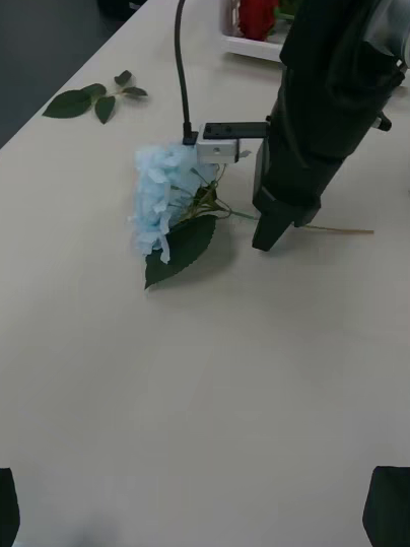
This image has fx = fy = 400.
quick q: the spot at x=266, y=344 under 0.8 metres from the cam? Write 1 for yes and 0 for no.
1
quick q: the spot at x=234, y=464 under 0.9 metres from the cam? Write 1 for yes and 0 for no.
1
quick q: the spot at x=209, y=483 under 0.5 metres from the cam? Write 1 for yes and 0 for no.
1
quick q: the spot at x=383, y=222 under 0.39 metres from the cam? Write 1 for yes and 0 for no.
0
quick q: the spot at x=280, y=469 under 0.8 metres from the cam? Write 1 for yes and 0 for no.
1
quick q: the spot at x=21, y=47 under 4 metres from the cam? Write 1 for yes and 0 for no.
1
